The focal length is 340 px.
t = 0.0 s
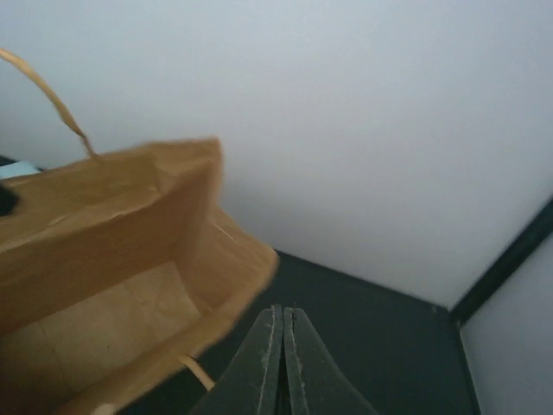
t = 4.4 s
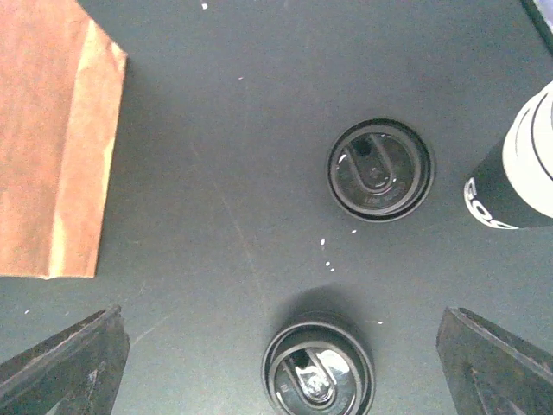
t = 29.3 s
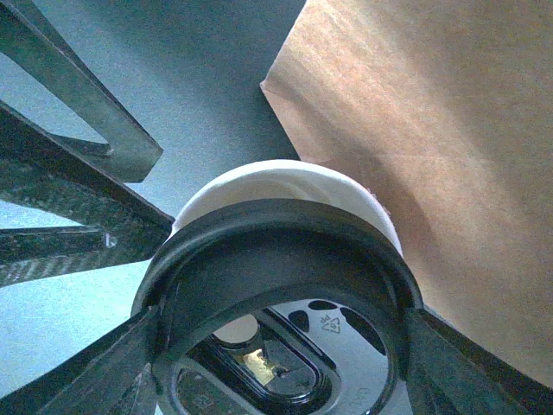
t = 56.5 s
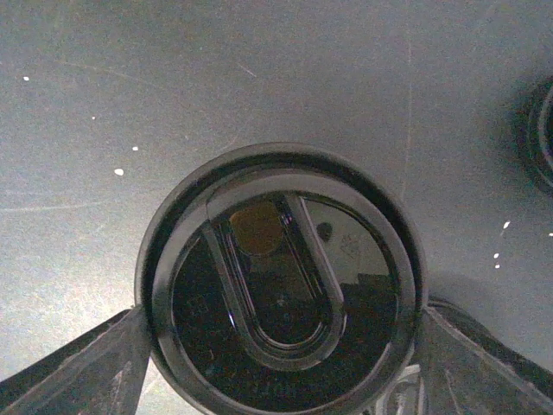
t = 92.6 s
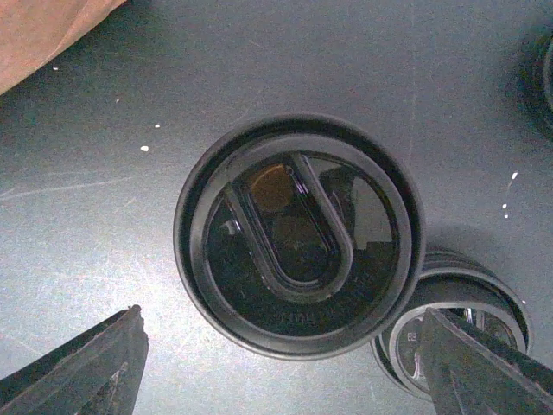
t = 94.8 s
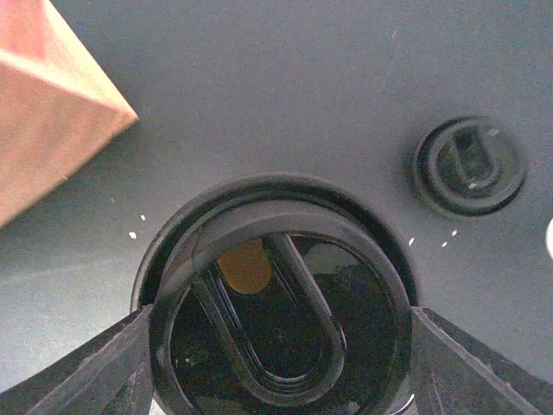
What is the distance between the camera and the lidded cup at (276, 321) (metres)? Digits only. 0.097
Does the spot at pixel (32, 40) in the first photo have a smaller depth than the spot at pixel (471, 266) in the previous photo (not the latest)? No.
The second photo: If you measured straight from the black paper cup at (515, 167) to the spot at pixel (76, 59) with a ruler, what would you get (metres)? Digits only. 0.377
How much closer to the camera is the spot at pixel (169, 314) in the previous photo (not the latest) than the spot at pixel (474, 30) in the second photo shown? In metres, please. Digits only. 0.099
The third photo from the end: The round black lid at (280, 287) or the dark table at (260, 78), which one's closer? round black lid
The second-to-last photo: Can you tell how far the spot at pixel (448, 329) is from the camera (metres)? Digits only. 0.078
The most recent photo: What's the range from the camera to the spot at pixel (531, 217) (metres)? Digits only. 0.308
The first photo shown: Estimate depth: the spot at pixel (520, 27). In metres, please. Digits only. 0.454
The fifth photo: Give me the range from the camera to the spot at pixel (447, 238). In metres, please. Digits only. 0.226
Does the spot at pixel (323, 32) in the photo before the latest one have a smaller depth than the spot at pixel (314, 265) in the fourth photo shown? No.
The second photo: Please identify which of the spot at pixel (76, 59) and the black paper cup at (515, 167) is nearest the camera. black paper cup at (515, 167)
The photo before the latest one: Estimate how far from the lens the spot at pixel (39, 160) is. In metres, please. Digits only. 0.231
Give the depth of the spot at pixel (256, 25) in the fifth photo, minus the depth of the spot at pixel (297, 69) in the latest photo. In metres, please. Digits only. -0.097
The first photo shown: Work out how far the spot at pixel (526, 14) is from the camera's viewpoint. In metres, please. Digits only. 0.445
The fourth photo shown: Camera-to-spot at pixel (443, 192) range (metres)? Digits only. 0.212
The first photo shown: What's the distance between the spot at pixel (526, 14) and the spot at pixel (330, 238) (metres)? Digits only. 0.475
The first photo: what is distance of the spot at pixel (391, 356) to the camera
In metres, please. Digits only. 0.605
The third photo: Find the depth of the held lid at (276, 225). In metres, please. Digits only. 0.085
